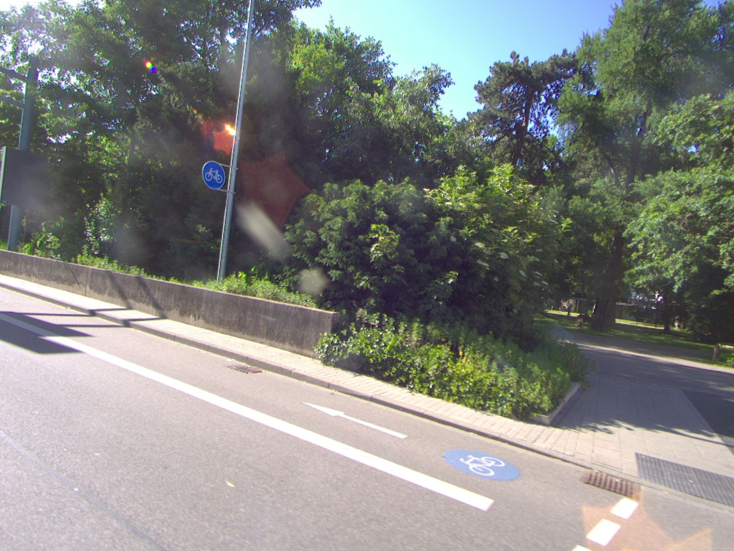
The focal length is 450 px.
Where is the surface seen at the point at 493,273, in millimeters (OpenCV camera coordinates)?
(2622, -27, 9355)

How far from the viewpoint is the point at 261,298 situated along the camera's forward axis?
927cm

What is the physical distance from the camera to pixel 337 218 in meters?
9.41

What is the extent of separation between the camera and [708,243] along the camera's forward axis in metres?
16.5

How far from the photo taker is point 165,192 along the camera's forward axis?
13.6 m

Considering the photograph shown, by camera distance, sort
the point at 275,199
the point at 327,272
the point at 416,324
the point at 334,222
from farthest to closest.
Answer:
1. the point at 275,199
2. the point at 327,272
3. the point at 334,222
4. the point at 416,324

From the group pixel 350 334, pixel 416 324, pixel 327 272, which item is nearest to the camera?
pixel 416 324

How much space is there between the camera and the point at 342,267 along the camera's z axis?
8.61 metres

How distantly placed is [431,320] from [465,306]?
1465mm

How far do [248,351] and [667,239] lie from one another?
15929 mm

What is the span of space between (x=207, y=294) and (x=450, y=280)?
5295mm

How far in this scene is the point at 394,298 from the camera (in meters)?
8.71

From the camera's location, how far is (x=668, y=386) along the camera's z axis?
1015 centimetres

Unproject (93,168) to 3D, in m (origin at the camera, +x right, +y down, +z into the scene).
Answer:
(-11.16, -4.18, 18.56)

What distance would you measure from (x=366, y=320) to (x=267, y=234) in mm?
5198

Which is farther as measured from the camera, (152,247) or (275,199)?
(152,247)

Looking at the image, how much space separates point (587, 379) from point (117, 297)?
36.8 ft

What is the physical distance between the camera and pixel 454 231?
8967 mm

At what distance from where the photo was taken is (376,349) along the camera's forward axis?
289 inches

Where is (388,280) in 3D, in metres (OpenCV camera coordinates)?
(0.38, 0.08, 8.05)

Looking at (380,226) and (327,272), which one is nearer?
(380,226)

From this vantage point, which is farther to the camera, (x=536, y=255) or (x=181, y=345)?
(x=536, y=255)

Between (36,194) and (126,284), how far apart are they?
27.9 ft
